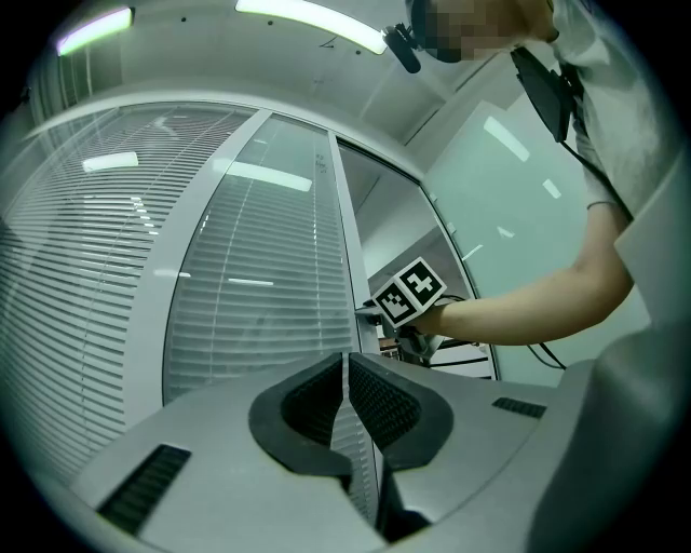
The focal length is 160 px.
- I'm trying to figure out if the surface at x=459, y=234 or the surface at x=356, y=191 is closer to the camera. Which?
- The surface at x=459, y=234
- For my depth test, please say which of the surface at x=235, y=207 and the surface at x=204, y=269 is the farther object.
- The surface at x=235, y=207
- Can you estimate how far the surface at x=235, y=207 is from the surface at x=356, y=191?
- 2864 mm
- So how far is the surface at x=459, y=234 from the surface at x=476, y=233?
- 124 mm
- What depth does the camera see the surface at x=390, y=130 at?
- 1857 mm
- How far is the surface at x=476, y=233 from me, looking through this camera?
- 869 mm
